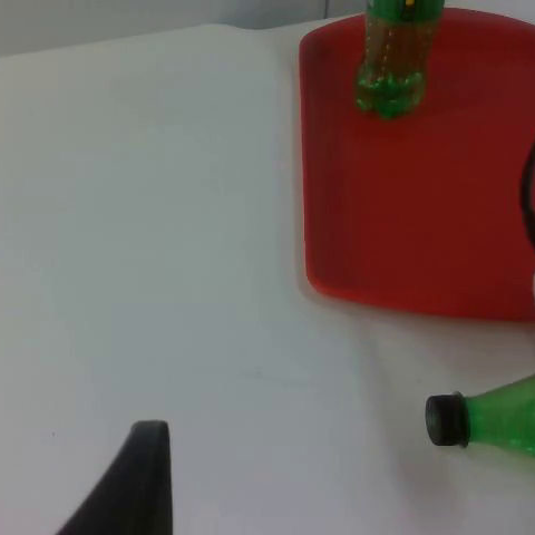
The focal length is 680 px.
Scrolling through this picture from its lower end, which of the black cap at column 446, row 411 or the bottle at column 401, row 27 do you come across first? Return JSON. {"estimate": "the black cap"}
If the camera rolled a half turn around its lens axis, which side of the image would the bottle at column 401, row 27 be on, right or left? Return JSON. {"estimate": "left"}
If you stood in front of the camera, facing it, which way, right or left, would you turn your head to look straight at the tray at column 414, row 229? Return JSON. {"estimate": "left"}
